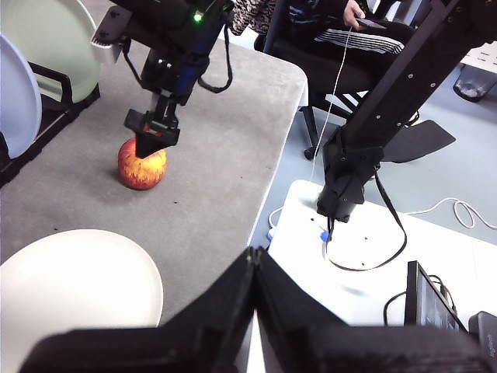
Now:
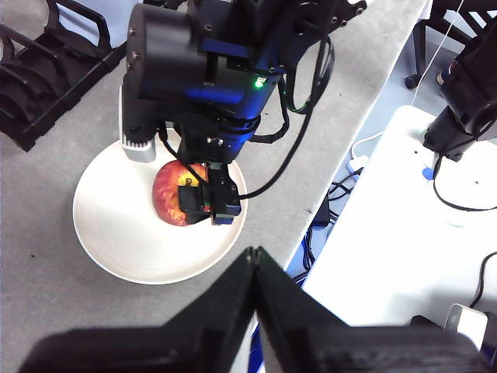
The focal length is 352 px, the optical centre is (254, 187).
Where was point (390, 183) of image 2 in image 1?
[296, 250]
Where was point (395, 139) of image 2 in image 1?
[294, 210]
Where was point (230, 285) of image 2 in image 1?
on the gripper
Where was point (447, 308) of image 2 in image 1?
hidden
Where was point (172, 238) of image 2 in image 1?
hidden
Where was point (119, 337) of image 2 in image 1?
on the gripper
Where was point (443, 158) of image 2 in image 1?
[335, 221]
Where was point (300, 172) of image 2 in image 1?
[214, 252]
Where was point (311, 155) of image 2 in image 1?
[222, 235]
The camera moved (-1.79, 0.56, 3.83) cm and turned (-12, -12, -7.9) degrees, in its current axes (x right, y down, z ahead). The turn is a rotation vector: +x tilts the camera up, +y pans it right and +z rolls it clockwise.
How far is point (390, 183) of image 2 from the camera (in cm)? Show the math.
Same point in image 1: (296, 250)
Lens distortion: small
Corrected for the turn = (296, 250) rotated by (12, 12, 7.9) degrees = (368, 187)
Parallax in x = 368 - 390 = -22 px
Pixels from centre = 368 - 254 = 114 px
Depth = (focal length * move right - pixels from centre * move ahead) / parallax = (352 * (-1.79) - 114 * 3.83) / (-22) = (-630.08 - 436.62) / (-22) = -1066.7 / (-22) = 48.5 cm
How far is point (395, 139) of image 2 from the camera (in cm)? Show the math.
Same point in image 1: (294, 210)
Lens distortion: small
Corrected for the turn = (294, 210) rotated by (12, 12, 7.9) degrees = (374, 146)
Parallax in x = 374 - 395 = -21 px
Pixels from centre = 374 - 254 = 120 px
Depth = (focal length * move right - pixels from centre * move ahead) / parallax = (352 * (-1.79) - 120 * 3.83) / (-21) = (-630.08 - 459.6) / (-21) = -1089.68 / (-21) = 51.9 cm
